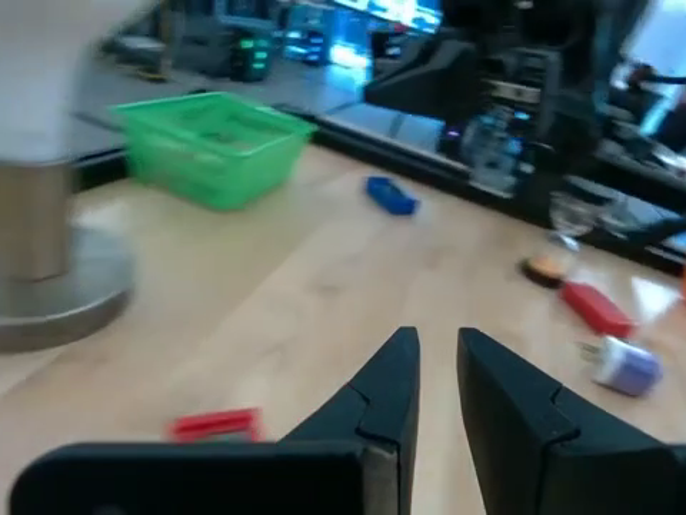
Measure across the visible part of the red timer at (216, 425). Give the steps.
True span ≈ 3.4 cm
Opposite edges: (172, 427), (259, 425)
Apparent span = √((259 - 172)² + (427 - 425)²) = 87 px
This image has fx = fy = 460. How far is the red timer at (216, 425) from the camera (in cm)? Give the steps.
Depth = focal length × true span / apparent span = 460 × 3.4 / 87 = 18.0 cm
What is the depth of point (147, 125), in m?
0.349
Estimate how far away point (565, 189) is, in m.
0.421
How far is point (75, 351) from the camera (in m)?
0.217
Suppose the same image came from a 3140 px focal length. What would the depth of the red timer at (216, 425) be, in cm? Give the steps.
Depth = focal length × true span / apparent span = 3140 × 3.4 / 87 = 122.7 cm
